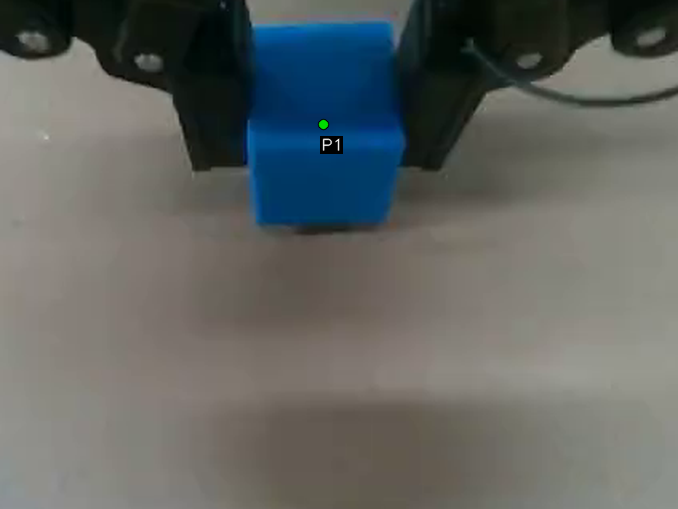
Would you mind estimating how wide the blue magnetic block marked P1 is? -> 31 millimeters.
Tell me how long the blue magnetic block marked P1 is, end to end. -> 46 millimeters.
